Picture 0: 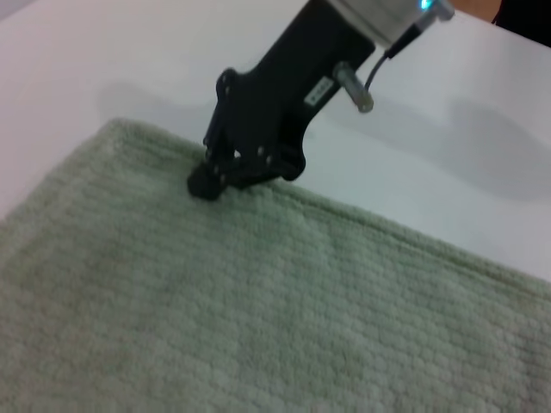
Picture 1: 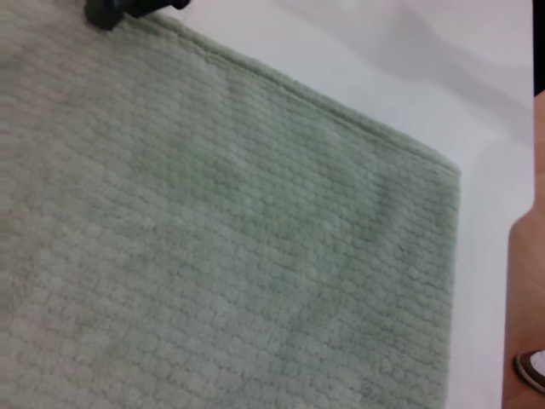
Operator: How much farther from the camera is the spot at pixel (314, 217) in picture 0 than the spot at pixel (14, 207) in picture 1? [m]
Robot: 0.081 m
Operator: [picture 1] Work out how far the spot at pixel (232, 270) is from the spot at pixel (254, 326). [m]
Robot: 0.035 m
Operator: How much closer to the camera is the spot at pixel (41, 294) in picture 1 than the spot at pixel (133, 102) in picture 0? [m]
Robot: 0.155 m
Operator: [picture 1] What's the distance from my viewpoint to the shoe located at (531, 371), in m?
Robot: 1.253 m
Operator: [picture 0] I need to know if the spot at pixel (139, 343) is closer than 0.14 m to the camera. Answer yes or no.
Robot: no
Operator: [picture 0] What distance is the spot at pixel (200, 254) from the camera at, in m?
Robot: 0.318 m
